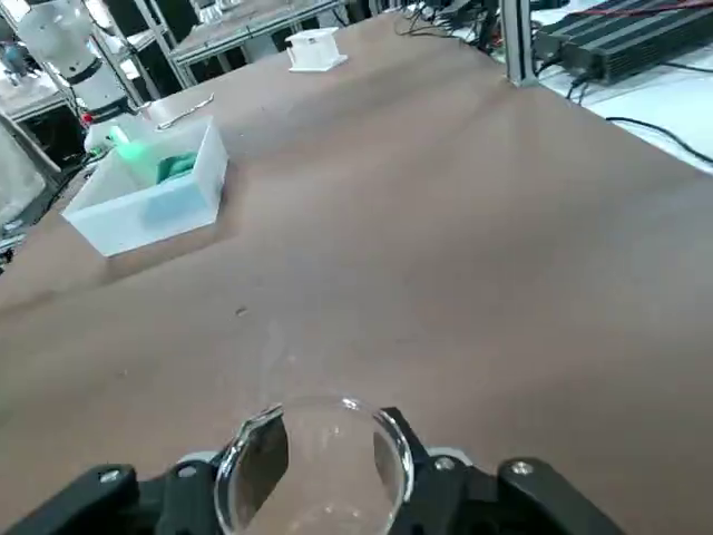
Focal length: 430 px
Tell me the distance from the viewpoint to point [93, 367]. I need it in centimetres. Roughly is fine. ~57 centimetres
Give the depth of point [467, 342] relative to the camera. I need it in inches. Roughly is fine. ~16 inches
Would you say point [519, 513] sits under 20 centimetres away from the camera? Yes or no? yes
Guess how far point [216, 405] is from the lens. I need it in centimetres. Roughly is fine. ~45 centimetres
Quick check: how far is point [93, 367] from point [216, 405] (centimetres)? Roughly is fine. ~23 centimetres
